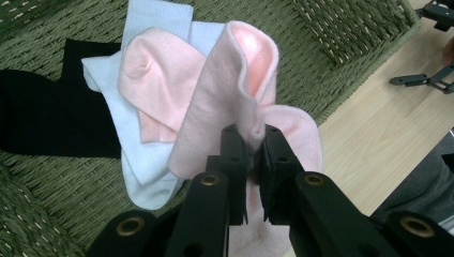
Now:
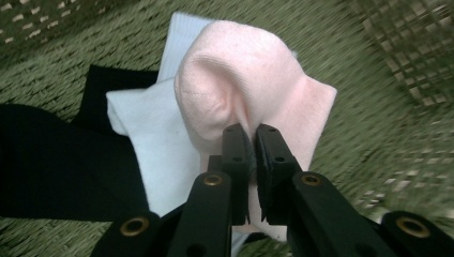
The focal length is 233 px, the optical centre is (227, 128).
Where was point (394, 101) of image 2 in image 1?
[318, 61]
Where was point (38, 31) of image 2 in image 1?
[21, 13]
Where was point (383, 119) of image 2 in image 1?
[308, 75]
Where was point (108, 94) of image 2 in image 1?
[83, 60]
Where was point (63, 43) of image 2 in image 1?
[42, 23]
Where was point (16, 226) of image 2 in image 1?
[22, 162]
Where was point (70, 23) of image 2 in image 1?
[46, 6]
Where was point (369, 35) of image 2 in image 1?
[296, 8]
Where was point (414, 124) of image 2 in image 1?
[328, 77]
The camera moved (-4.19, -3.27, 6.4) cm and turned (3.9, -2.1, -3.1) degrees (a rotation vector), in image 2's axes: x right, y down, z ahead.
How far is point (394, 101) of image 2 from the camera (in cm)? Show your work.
Match in image 1: (318, 61)
Lens distortion: small
Without the rotation = (318, 61) rotated by (-3.9, 2.1, 3.1) degrees = (329, 82)
Disparity in x = 329 - 394 = -65 px
Pixels from centre = 329 - 227 = 102 px
Depth = (focal length * move right - pixels from centre * move ahead) / disparity = (233 * (-4.19) - 102 * 6.4) / (-65) = (-976.27 - 652.8) / (-65) = -1629.07 / (-65) = 25.1 cm
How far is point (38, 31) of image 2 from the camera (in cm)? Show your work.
Match in image 1: (21, 13)
Lens distortion: small
Without the rotation = (21, 13) rotated by (-3.9, 2.1, 3.1) degrees = (47, 25)
Disparity in x = 47 - 38 = 9 px, too small to triangulate
Estimated depth ≈ 17.7 cm
